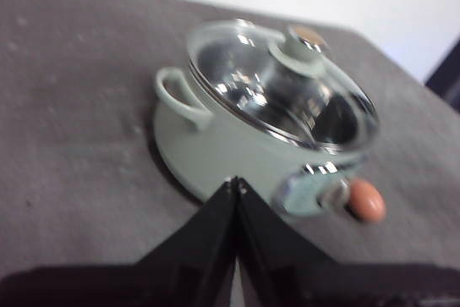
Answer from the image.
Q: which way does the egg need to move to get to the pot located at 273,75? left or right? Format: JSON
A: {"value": "left"}
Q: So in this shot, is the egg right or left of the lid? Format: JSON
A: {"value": "right"}
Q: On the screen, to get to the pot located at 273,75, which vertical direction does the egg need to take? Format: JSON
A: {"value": "up"}
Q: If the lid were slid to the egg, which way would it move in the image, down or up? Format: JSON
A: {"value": "down"}
